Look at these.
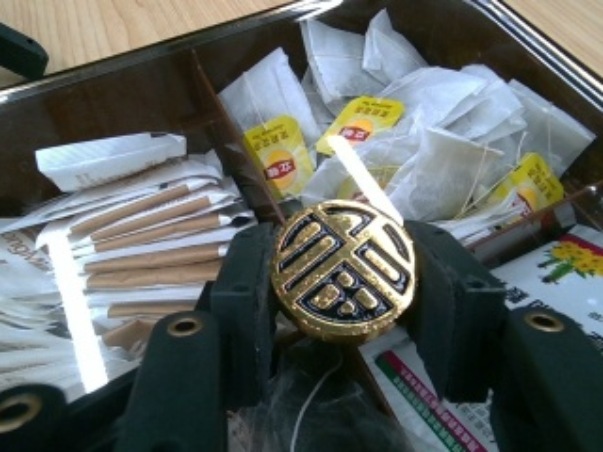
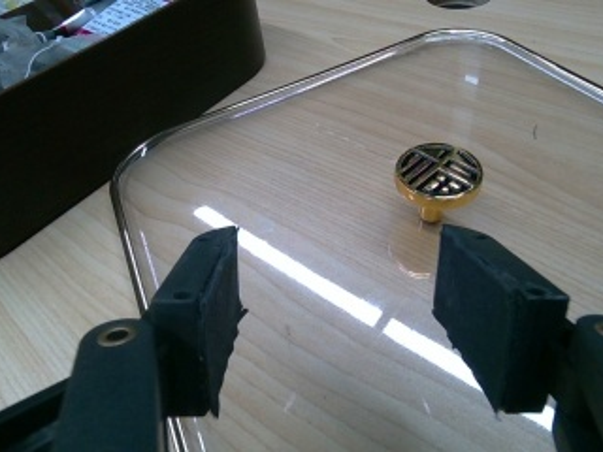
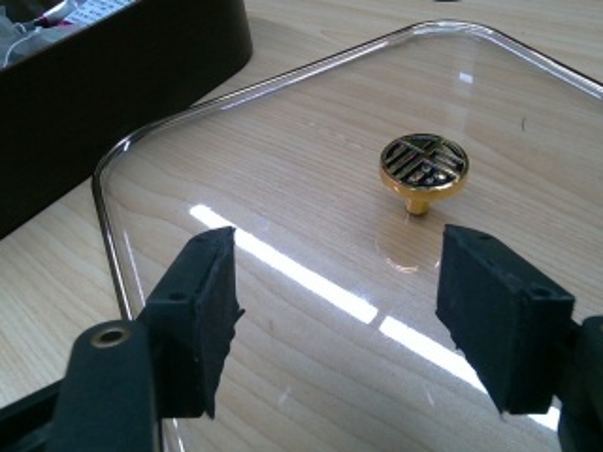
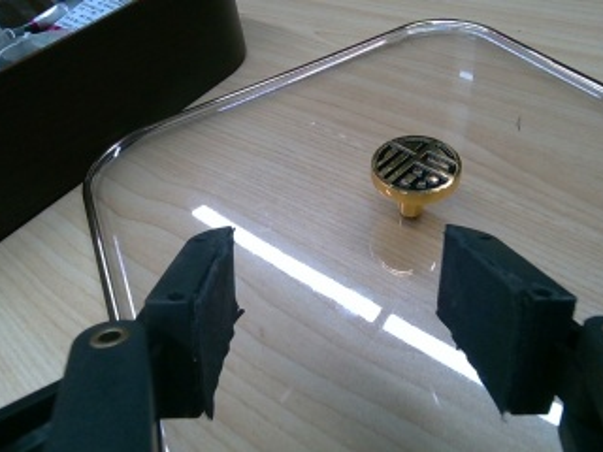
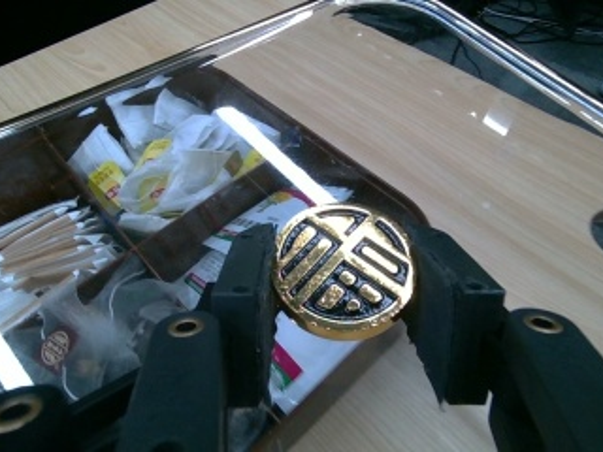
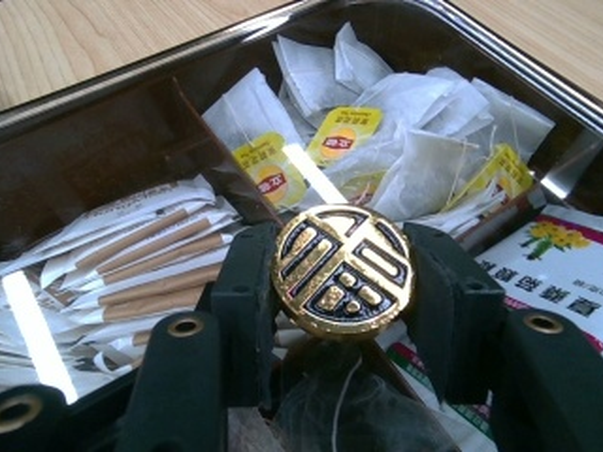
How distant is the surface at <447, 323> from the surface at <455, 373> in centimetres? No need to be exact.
1 cm.
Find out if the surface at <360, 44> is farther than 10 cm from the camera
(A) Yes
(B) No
A
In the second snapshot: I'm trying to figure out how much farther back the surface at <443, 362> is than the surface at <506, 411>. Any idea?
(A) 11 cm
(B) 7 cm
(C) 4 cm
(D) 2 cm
B
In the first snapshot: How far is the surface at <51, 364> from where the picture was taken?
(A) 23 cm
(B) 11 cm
B
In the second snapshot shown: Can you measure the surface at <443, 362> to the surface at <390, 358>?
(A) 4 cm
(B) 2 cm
B
